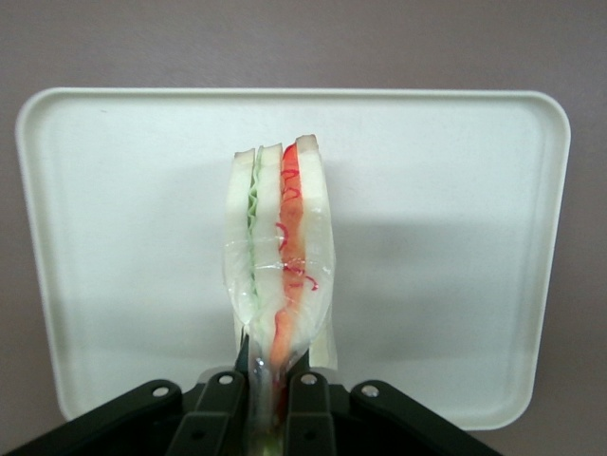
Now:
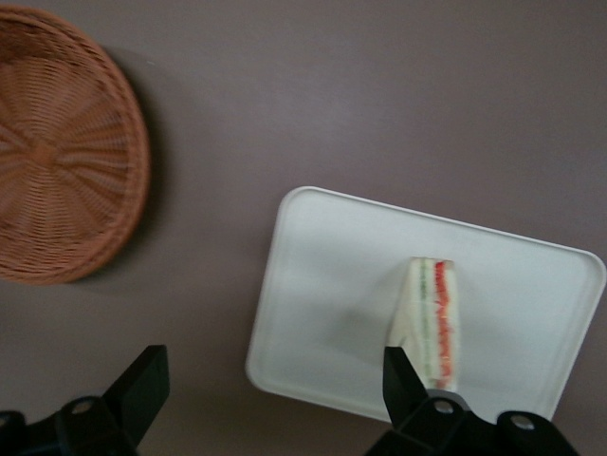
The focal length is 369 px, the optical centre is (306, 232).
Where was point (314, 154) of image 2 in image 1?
[44, 29]
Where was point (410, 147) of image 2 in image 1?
out of view
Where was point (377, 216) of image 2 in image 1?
[185, 114]
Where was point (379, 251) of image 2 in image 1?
[206, 173]
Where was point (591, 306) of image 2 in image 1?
[556, 183]
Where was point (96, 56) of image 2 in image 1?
out of view
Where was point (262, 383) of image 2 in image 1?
hidden
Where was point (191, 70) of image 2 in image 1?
out of view
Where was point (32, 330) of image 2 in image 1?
out of view
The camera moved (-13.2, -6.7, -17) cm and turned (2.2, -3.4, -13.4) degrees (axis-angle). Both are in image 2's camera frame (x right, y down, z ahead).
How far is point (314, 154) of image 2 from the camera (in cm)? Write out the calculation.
Same point in image 1: (44, 29)
Lens distortion: small
Corrected for the turn = (44, 29) rotated by (-2.2, 3.4, 13.4) degrees = (129, 4)
Disparity in x = 129 - 314 = -185 px
Pixels from centre = 129 - 306 = -177 px
Depth = (focal length * move right - pixels from centre * move ahead) / disparity = (369 * (-13.2) - (-177) * (-17)) / (-185) = (-4870.8 - 3009) / (-185) = -7879.8 / (-185) = 42.6 cm
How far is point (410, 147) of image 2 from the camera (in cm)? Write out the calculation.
Same point in image 1: out of view, so can't triangulate
Depth ~ 41.5 cm
